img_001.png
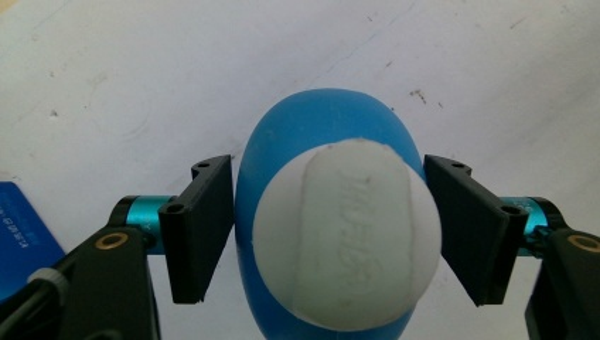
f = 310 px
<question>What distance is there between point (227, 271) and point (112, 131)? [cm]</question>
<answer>14.5</answer>
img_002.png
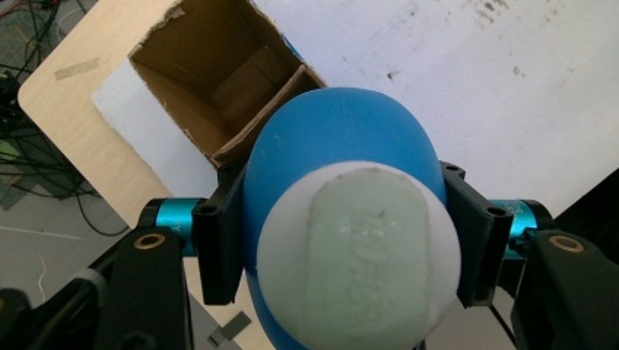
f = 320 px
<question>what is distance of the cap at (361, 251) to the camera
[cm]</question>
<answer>6.0</answer>
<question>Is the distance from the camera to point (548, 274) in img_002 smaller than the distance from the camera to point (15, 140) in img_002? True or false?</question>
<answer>True.</answer>
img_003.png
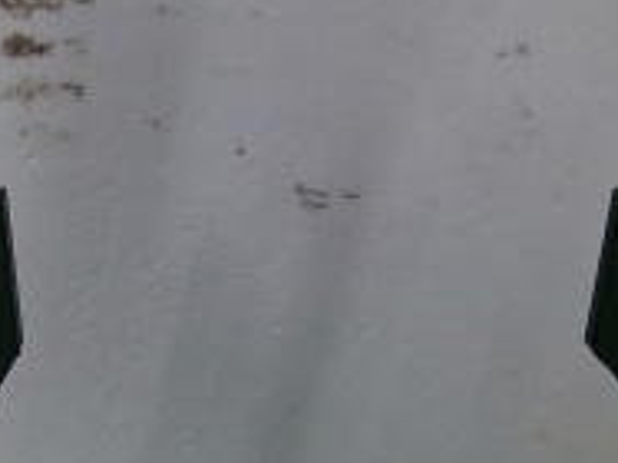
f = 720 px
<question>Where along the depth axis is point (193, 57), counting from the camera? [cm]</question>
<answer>17.2</answer>
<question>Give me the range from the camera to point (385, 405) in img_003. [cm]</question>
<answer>19.9</answer>
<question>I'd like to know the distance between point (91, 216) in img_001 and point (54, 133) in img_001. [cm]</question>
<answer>7.3</answer>
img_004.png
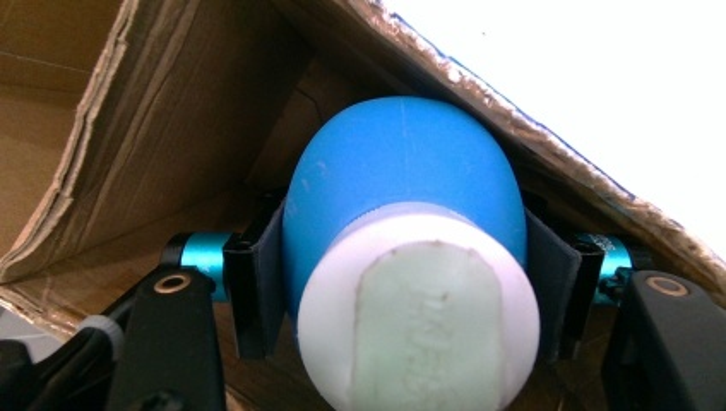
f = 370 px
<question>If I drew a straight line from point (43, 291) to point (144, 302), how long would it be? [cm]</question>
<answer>4.6</answer>
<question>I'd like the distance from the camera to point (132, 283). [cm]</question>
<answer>10.8</answer>
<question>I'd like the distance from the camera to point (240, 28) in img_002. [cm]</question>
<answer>31.3</answer>
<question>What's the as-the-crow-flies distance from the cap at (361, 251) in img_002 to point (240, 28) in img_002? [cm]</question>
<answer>31.0</answer>
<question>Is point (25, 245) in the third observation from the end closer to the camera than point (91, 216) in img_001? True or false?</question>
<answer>False.</answer>
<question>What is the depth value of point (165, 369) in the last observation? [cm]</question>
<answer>5.2</answer>
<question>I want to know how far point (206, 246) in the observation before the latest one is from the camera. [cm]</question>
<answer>18.6</answer>
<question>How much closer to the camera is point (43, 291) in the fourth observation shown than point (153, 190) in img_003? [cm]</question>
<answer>9.3</answer>
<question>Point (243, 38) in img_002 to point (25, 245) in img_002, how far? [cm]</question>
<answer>134.2</answer>
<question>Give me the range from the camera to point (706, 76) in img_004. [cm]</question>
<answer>21.5</answer>
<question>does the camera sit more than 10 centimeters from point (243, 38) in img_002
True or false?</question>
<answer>True.</answer>
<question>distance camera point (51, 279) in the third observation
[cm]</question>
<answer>18.7</answer>
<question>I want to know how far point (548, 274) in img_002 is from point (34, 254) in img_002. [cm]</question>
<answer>155.3</answer>
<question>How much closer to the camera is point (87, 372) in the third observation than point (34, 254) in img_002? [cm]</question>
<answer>96.5</answer>
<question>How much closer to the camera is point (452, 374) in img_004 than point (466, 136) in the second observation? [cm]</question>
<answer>31.7</answer>
